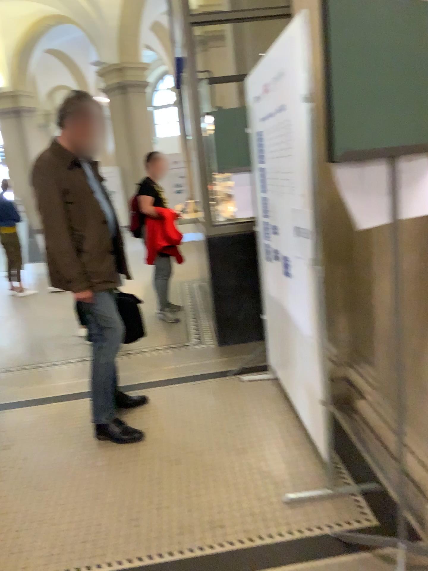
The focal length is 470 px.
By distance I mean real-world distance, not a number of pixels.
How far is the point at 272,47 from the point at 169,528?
2.17 meters

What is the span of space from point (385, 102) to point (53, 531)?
2083 mm

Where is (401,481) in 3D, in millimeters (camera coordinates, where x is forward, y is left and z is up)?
(1956, -771, -818)

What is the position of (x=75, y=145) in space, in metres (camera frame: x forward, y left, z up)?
(2.59, 0.76, 0.76)

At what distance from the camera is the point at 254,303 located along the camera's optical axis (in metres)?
3.91

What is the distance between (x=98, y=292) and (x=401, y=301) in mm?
1646

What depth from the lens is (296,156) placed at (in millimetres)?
1880

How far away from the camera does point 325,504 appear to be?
2.02m

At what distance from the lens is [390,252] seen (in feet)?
5.57

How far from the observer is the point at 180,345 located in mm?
4164

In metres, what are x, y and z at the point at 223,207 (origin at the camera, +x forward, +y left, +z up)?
(3.69, -0.06, 0.59)

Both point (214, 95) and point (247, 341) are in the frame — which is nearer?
point (214, 95)

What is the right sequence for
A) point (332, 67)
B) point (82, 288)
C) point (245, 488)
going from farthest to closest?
point (82, 288) > point (245, 488) > point (332, 67)

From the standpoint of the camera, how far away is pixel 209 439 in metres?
2.61

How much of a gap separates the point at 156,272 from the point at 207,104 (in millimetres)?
1936

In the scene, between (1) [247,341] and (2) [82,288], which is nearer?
(2) [82,288]

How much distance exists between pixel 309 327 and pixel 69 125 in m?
1.67

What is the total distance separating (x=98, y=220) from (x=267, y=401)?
1.51 m

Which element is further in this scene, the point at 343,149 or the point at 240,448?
the point at 240,448

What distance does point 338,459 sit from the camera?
2.34m

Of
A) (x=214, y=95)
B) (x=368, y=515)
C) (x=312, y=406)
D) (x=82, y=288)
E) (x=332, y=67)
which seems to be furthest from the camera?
(x=214, y=95)

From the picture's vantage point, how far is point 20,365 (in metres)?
4.07

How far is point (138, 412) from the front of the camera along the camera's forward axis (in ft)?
9.80
